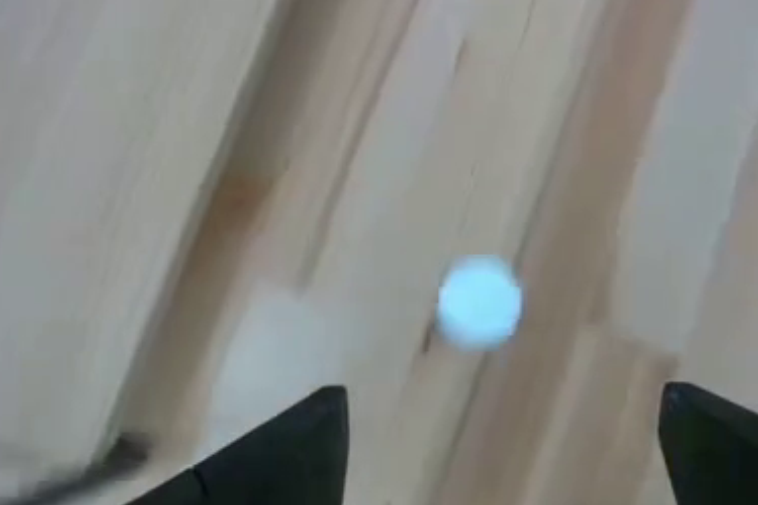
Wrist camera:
(1) Can you tell me the distance from the gripper's fingers to the upright white-capped bottle in m? Number only.
Solution: 0.096
